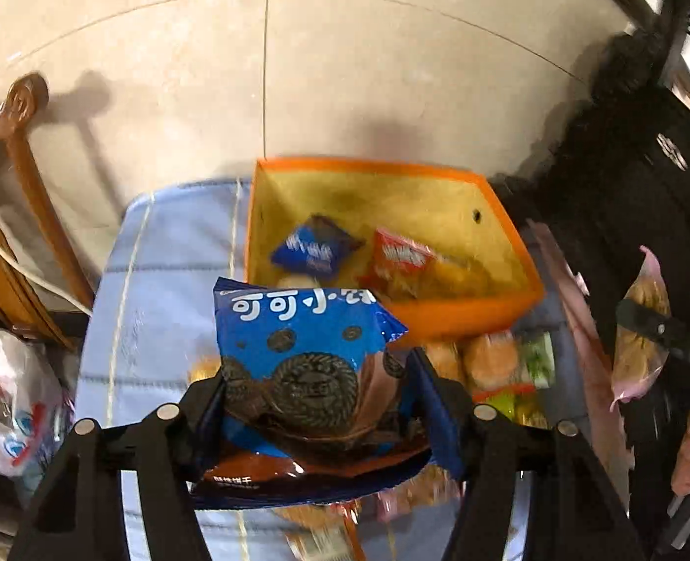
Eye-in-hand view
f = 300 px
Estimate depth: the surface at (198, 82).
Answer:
0.290 m
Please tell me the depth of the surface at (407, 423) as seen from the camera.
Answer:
0.093 m
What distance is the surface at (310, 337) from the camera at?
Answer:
0.100 m
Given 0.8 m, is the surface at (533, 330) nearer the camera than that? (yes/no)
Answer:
yes
